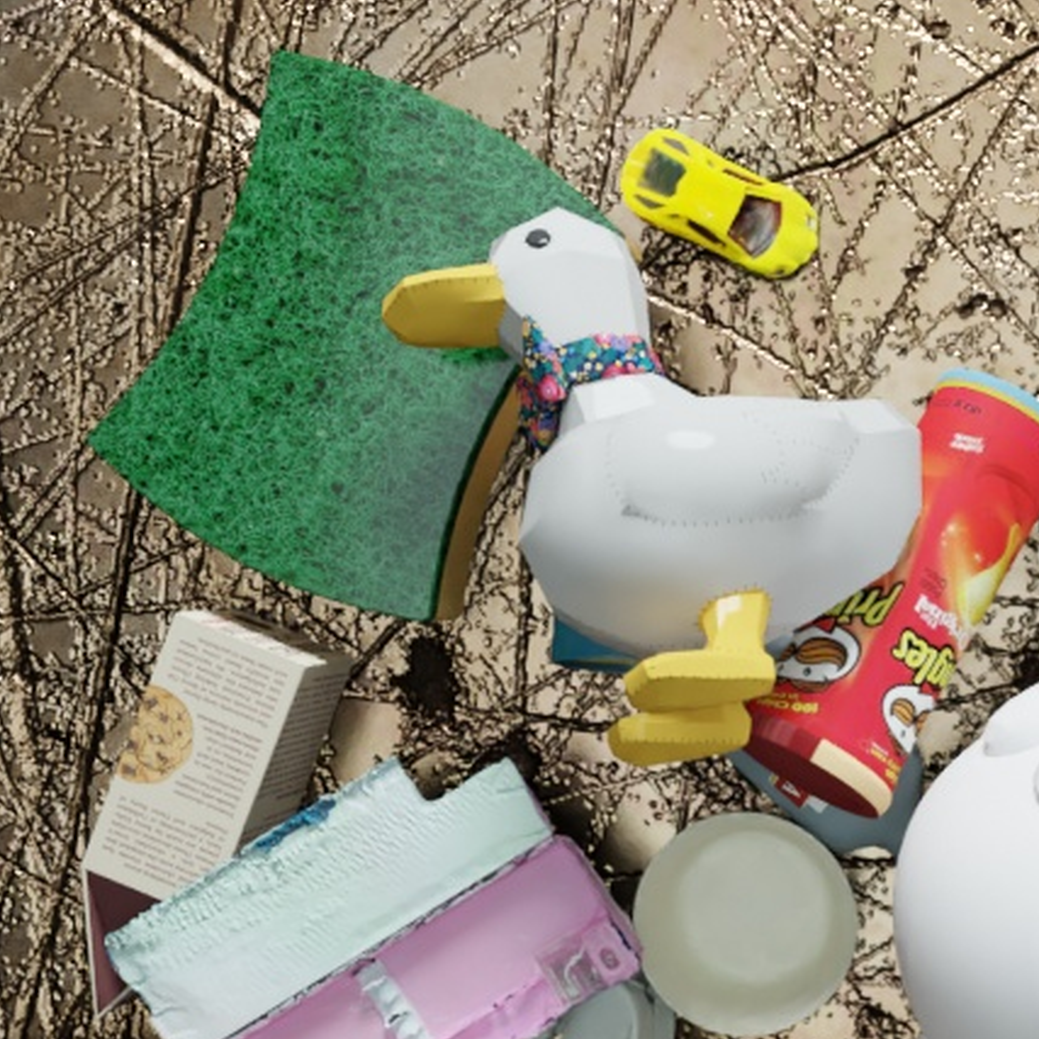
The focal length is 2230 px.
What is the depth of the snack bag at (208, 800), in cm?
116.0
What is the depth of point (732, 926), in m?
1.135
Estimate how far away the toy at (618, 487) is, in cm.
104.4
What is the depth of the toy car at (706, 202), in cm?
115.1
